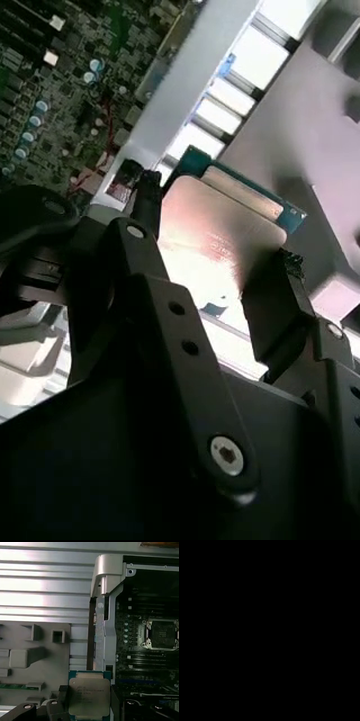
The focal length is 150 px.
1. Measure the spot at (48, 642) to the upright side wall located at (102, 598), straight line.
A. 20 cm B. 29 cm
A
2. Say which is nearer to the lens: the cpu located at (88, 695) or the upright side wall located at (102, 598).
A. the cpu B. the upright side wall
A
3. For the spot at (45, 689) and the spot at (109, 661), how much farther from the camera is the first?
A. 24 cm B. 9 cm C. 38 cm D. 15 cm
D
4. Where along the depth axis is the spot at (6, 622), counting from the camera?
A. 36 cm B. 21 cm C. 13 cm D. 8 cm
A
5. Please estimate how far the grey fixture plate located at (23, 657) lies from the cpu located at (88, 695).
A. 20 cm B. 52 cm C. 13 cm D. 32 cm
C
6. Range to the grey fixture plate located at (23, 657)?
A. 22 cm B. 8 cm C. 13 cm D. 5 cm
A
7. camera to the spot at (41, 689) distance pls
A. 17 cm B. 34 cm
B
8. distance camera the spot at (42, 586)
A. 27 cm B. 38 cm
B
